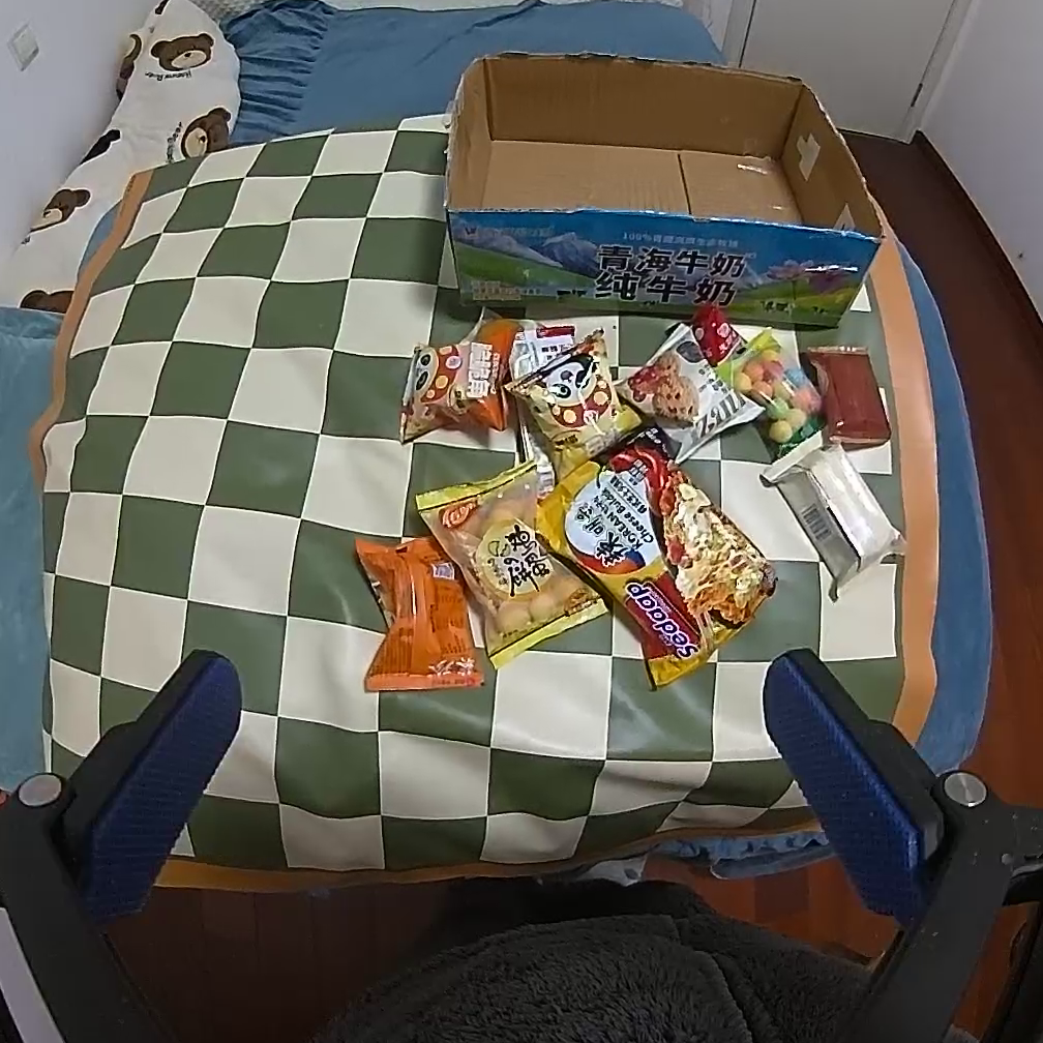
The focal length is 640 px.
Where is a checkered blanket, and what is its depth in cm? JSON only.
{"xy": [208, 345], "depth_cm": 49.6}
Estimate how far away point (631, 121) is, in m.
0.578
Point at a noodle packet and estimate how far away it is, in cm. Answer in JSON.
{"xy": [663, 558], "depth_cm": 41.4}
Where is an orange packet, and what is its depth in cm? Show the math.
Pixel: (420, 615)
Edges: (414, 537), (424, 689)
Apparent size = √((424 - 414)² + (689 - 537)²) = 152 px
Physical size ≈ 10.4 cm
Distance from the camera = focal length × physical size / apparent size = 640 × 10.4 / 152 = 43.8 cm
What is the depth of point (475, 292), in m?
0.493
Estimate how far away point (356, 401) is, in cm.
47.5
